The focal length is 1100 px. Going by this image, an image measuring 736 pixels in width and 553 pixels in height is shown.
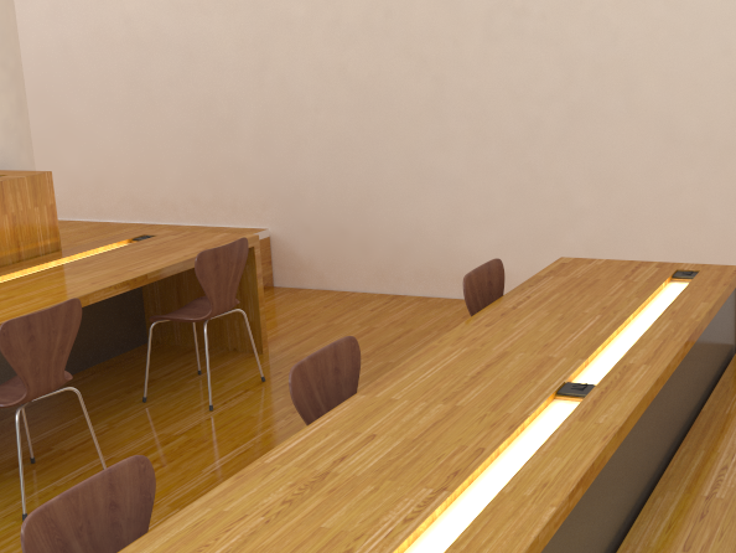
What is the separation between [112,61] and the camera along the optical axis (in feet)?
23.9

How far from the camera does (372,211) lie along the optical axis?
6.62 metres

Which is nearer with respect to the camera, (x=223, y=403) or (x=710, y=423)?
(x=710, y=423)

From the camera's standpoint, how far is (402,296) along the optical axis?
6598 millimetres

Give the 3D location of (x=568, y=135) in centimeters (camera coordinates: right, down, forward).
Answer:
(109, -77, 594)

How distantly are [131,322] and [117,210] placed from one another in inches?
74.6

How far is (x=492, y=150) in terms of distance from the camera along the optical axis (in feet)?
20.2

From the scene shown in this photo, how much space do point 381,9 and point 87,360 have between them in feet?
8.33

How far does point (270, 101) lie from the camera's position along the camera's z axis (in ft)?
22.2

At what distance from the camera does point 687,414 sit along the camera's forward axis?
3476mm

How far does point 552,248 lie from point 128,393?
2454 mm

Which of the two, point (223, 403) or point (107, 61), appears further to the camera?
point (107, 61)

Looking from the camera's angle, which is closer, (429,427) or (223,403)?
(429,427)

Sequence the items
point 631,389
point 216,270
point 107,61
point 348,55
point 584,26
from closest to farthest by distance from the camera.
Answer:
point 631,389 → point 216,270 → point 584,26 → point 348,55 → point 107,61

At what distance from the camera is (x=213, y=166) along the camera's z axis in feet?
23.3

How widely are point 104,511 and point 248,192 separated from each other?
4740 mm

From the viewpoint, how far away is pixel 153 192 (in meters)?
7.37

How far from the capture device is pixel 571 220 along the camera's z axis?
19.8 feet

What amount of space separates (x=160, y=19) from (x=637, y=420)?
505cm

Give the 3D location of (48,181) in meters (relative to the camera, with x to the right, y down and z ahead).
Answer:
(-1.50, -0.45, 5.34)

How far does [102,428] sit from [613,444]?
269 cm

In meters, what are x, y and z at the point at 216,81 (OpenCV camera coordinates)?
(-0.94, -1.21, 6.93)

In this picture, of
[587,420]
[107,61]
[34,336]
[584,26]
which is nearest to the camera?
[587,420]
